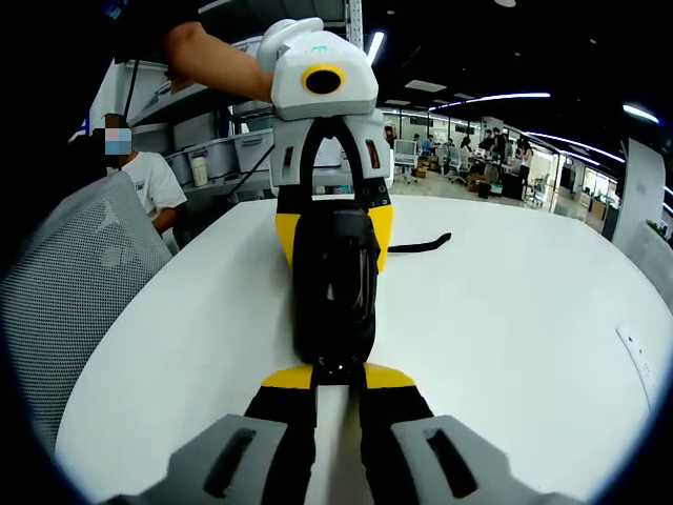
- Let me know the depth of the case located at (335,273).
A. 1.14m
B. 0.11m
C. 0.24m
D. 0.52m
- B. 0.11m
- How far is the spot at pixel (371,238) to the spot at pixel (290,176)?
A. 0.08m
B. 0.14m
C. 0.25m
D. 0.05m
- A. 0.08m
- What's the depth to the spot at pixel (439,241)?
A. 0.15m
B. 0.05m
C. 0.26m
D. 0.09m
- C. 0.26m
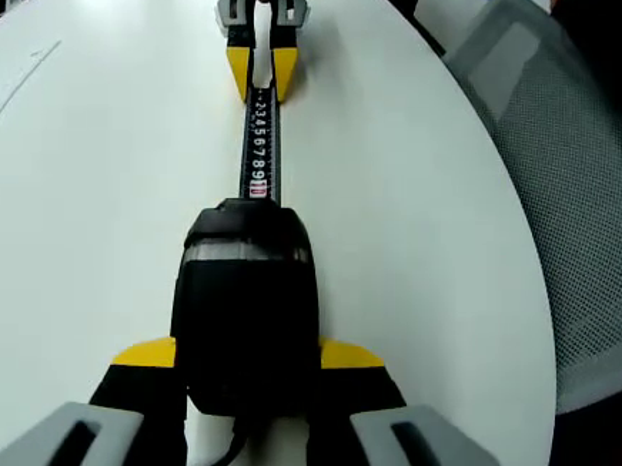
- Let me know the depth of the case located at (246,302).
A. 0.14m
B. 0.08m
- B. 0.08m
- How far is the spot at pixel (344,27) to the case located at (246,302)?
A. 0.41m
B. 0.63m
- A. 0.41m
- What's the depth to the spot at pixel (93,207)?
A. 0.05m
B. 0.17m
C. 0.10m
- B. 0.17m
